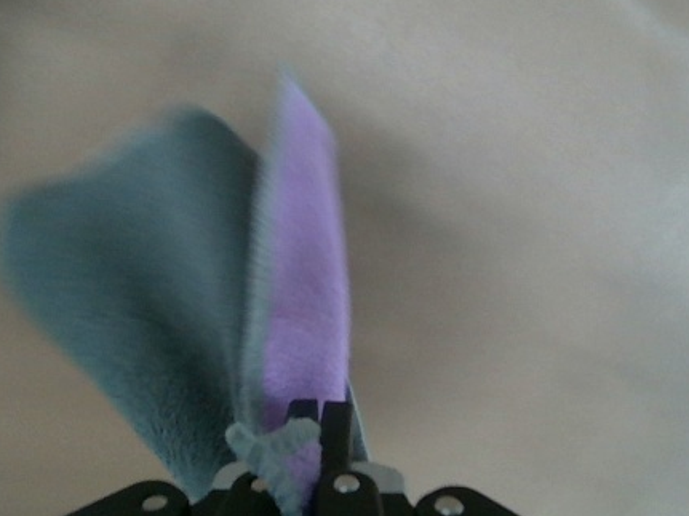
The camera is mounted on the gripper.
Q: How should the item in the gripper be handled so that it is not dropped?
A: It should be kept firmly pinched between the jaws, as it is soft and hangs loosely.
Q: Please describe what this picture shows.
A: A black gripper holds a folded cloth, teal-grey on one side and purple on the other, in front of a plain, blurry beige surface.
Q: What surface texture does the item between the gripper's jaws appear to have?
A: It appears to have a soft, fuzzy texture.
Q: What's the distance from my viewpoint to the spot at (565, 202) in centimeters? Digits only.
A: 60.5
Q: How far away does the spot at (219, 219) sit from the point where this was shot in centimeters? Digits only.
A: 23.7
